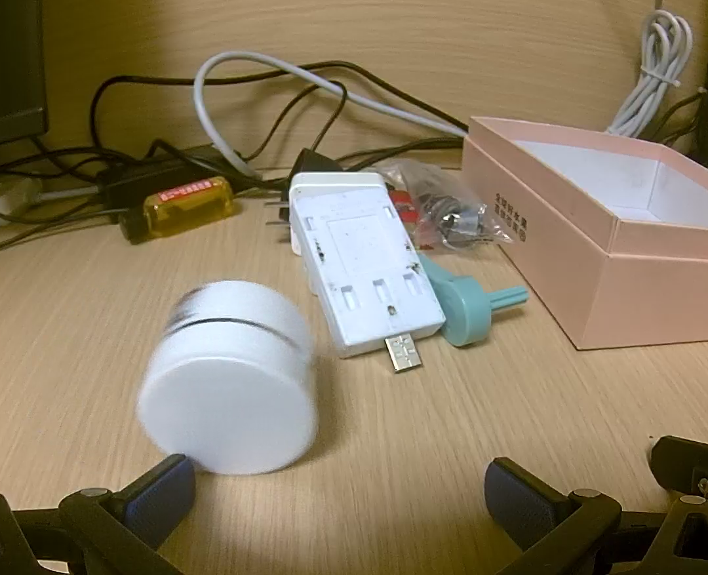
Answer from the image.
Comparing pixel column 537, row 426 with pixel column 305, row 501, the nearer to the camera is pixel column 305, row 501.
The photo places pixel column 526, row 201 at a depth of 260 mm.
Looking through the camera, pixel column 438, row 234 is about 279 mm away.
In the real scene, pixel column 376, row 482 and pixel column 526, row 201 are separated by 180 mm, point to point.
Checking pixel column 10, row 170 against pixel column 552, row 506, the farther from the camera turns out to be pixel column 10, row 170.
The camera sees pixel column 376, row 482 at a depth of 151 mm.
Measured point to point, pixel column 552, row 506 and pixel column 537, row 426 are 84 mm apart.
